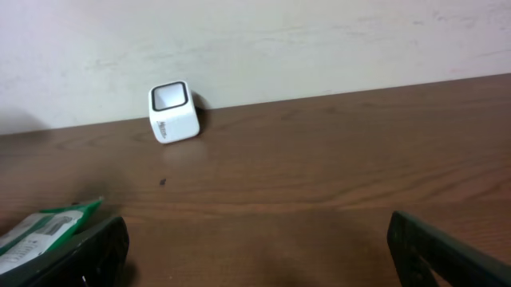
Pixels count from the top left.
At what distance from the camera does the barcode at (52, 226) appear? Reply in plain English.
It's 0.301 meters away.
Which way to the barcode at (52, 226) from the tool tip, left or right? Reply in plain English.
Left.
